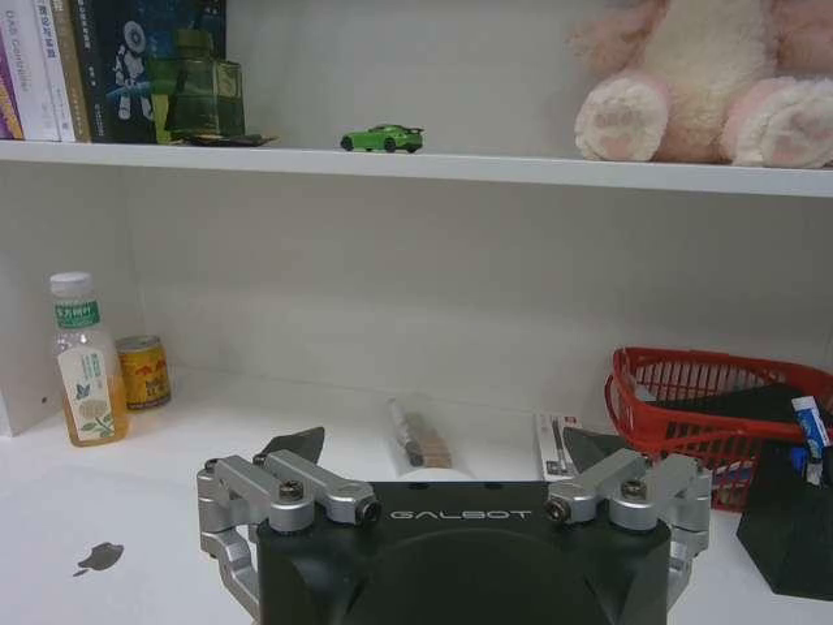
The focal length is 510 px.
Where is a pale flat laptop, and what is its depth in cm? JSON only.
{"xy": [125, 572], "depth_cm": 42.2}
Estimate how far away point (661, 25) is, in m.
0.46
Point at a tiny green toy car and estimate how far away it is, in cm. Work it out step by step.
Location: (382, 138)
Opposite edges: (341, 137), (422, 139)
Apparent size = √((422 - 341)² + (139 - 137)²) = 81 px
Real size ≈ 7.8 cm
Depth = focal length × real size / apparent size = 510 × 7.8 / 81 = 49.1 cm
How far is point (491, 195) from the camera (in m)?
0.64
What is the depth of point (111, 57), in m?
0.51
